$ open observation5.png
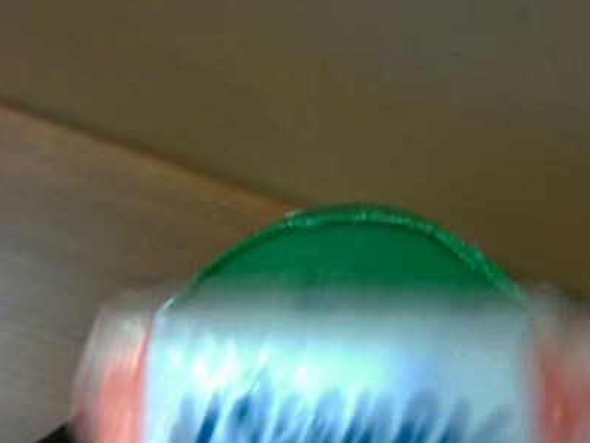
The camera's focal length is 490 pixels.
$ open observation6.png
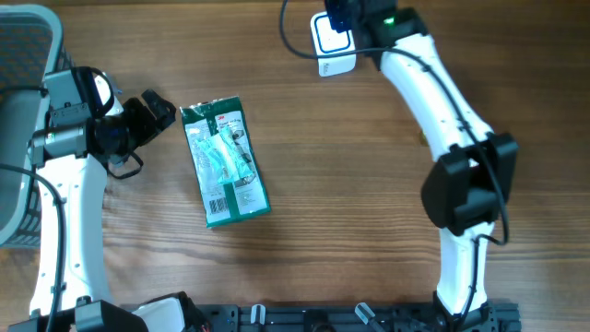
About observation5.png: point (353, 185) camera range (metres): 0.324
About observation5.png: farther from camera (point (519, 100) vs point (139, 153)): point (139, 153)
